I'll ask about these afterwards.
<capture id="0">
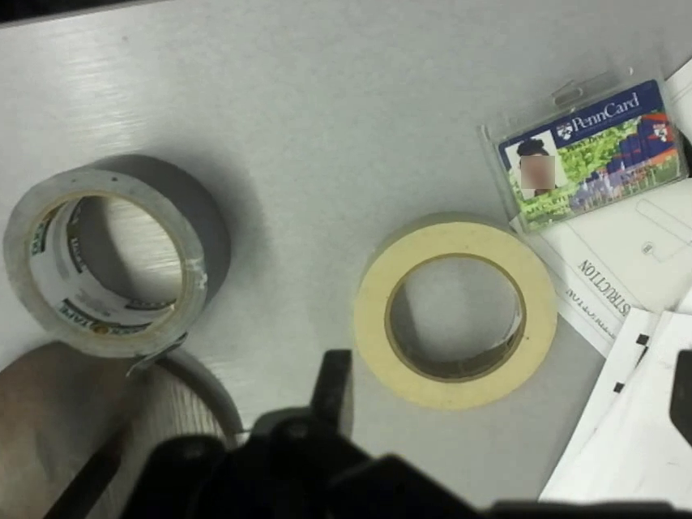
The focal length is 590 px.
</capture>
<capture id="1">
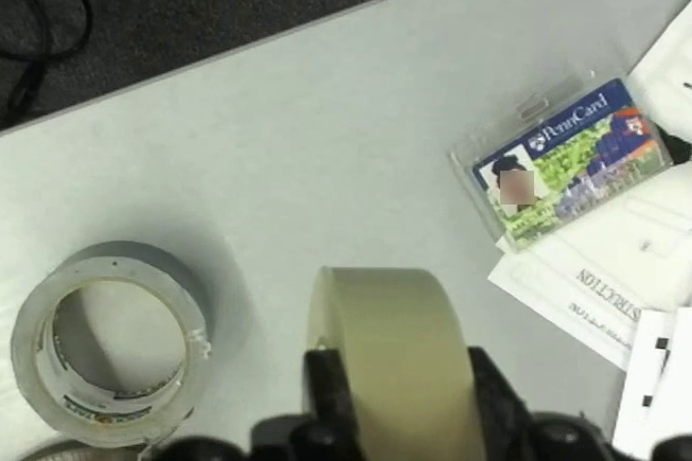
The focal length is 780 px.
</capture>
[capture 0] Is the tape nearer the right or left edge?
Right
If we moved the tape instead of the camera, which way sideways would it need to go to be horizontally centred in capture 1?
Right
